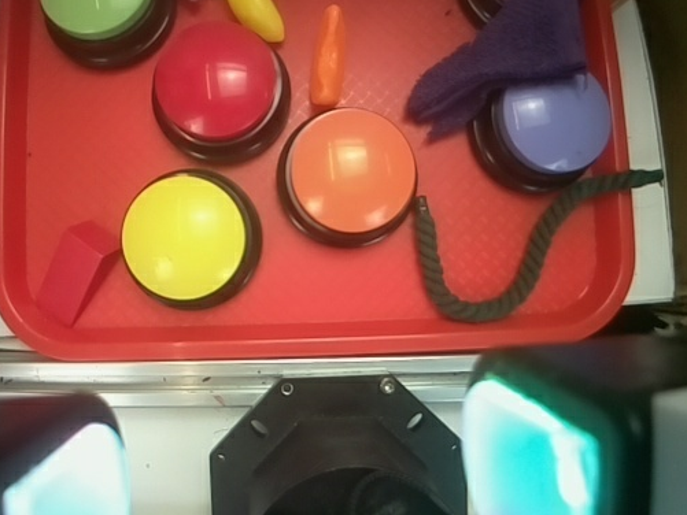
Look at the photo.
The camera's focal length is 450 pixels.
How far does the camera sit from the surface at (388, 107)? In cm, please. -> 29.9 cm.
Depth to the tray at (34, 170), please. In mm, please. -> 274 mm.
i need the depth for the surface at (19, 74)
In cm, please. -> 27.1 cm.
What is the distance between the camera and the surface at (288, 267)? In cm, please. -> 28.7 cm.
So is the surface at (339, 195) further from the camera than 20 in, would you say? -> No.
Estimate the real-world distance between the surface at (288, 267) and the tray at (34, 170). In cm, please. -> 18.0 cm.
